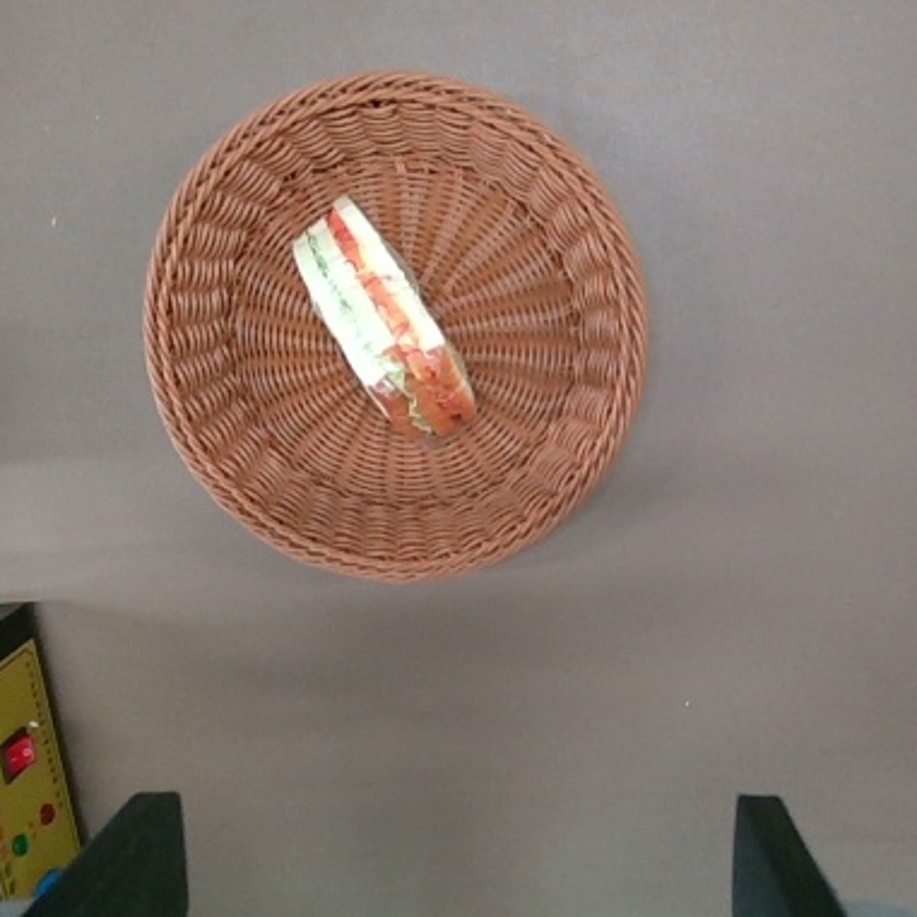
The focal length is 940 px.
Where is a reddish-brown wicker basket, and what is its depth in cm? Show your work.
Pixel: (241, 403)
Opposite edges: (148, 368), (644, 285)
Size in pixels = sqrt((644 - 148)^2 + (368 - 285)^2) = 503 px
Real size ≈ 29.4 cm
Distance from the camera = focal length * real size / size in pixels = 940 * 29.4 / 503 = 54.9 cm
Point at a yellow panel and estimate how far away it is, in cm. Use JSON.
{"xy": [3, 752], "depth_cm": 58.7}
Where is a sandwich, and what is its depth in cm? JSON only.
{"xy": [381, 318], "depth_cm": 49.1}
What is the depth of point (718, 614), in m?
0.651
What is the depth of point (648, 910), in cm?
71.0
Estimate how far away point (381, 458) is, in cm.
61.0
